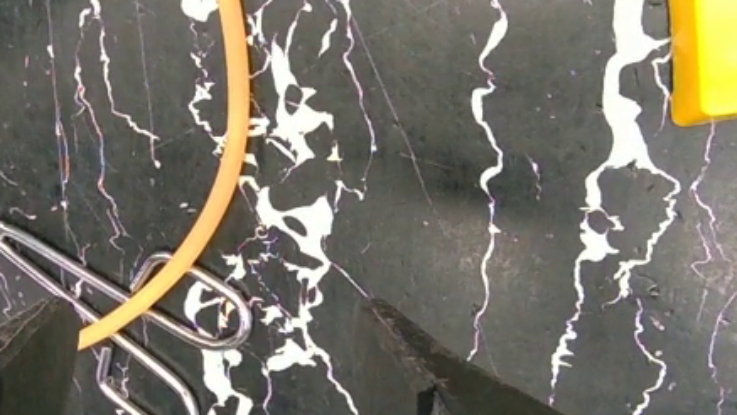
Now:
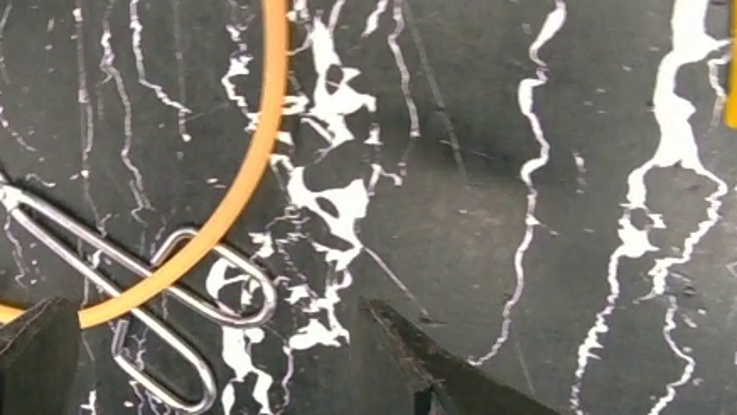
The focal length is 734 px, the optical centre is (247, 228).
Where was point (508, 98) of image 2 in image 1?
[460, 108]
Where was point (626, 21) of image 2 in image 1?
[568, 26]
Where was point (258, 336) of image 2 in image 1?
[237, 359]
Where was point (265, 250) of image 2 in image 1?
[238, 272]
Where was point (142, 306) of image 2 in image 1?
[123, 331]
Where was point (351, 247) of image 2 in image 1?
[320, 264]
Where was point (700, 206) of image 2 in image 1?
[657, 206]
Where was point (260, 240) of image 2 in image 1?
[233, 262]
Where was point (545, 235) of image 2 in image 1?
[507, 243]
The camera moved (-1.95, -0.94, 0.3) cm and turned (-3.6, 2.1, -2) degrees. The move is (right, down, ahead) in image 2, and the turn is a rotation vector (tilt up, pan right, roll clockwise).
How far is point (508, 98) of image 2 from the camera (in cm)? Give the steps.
Same point in image 1: (460, 108)
Lens distortion: small
With the camera's turn undone = (460, 108) rotated by (3.6, -2.1, 2) degrees = (438, 69)
Disparity in x = 438 - 508 = -70 px
Pixels from centre = 438 - 247 = 191 px
Depth = (focal length * move right - pixels from centre * move ahead) / disparity = (734 * (-1.95) - 191 * 0.3) / (-70) = (-1431.3 - 57.3) / (-70) = -1488.6 / (-70) = 21.3 cm
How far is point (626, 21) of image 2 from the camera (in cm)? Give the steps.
Same point in image 1: (568, 26)
Lens distortion: small
With the camera's turn undone = (568, 26) rotated by (3.6, -2.1, 2) degrees = (550, -10)
Disparity in x = 550 - 626 = -76 px
Pixels from centre = 550 - 247 = 303 px
Depth = (focal length * move right - pixels from centre * move ahead) / disparity = (734 * (-1.95) - 303 * 0.3) / (-76) = (-1431.3 - 90.9) / (-76) = -1522.2 / (-76) = 20.0 cm
